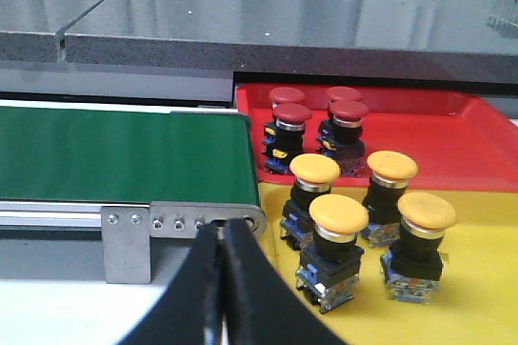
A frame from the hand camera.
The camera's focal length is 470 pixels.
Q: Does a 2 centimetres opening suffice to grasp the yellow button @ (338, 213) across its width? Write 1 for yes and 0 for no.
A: 0
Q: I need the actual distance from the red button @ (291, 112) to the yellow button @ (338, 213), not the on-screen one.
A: It comes to 16 centimetres.
